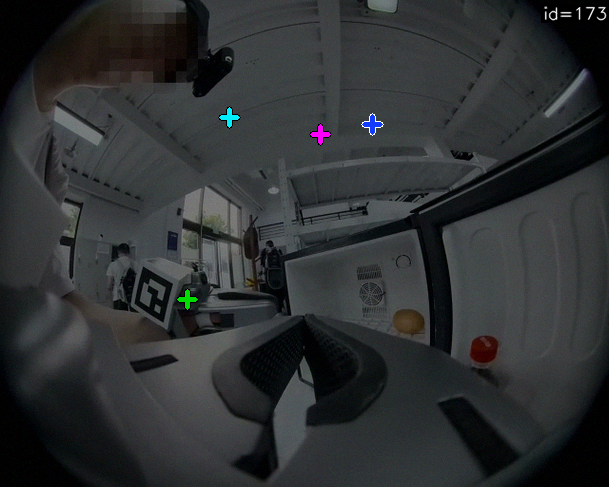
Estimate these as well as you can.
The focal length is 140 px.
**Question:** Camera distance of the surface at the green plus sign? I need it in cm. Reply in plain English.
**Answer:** 14 centimeters.

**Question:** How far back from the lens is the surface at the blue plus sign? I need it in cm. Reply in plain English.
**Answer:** Close to 144 centimeters.

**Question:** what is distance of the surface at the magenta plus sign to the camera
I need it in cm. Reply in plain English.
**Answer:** 154 centimeters.

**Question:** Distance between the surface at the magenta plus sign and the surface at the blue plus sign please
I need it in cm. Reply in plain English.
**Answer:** Roughly 72 centimeters in a straight line.

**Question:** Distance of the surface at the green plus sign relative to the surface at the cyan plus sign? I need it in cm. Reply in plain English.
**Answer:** Around 192 centimeters.

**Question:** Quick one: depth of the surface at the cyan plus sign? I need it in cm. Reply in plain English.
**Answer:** Around 117 centimeters.

